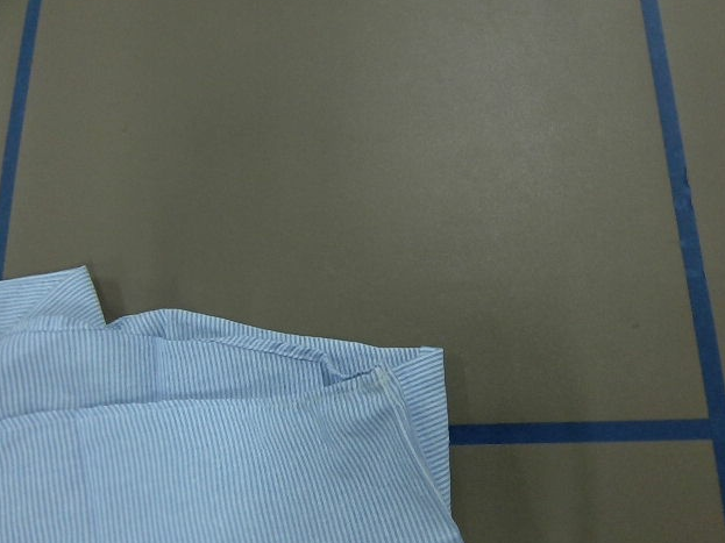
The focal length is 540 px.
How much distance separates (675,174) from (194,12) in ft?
1.013

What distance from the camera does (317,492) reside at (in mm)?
268

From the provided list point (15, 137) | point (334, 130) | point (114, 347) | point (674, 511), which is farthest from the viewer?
point (15, 137)

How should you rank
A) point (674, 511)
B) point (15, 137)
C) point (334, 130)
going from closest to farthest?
point (674, 511) < point (334, 130) < point (15, 137)

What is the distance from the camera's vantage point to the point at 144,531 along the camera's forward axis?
0.272 meters

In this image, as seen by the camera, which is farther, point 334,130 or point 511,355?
point 334,130

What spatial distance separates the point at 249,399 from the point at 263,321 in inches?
1.65

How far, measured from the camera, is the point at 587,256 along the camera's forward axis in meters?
0.288

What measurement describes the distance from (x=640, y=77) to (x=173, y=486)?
341 millimetres

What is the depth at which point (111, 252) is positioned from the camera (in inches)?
12.42

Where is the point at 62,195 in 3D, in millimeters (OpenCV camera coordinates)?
(-182, -46, 327)

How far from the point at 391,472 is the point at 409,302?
86mm

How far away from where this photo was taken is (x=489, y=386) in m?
0.277

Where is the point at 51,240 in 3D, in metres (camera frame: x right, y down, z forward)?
(-0.185, -0.019, 0.321)

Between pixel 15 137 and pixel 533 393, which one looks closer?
pixel 533 393

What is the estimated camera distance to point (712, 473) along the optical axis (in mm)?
257

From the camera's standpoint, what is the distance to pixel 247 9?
13.63 inches

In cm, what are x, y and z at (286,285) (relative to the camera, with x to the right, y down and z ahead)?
(-4.2, 0.8, 29.9)

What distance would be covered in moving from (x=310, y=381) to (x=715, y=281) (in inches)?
8.55

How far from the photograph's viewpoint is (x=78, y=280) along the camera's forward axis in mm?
306

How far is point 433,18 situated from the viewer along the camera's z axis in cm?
33.1

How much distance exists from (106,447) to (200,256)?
0.112m

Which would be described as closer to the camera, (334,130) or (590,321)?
(590,321)
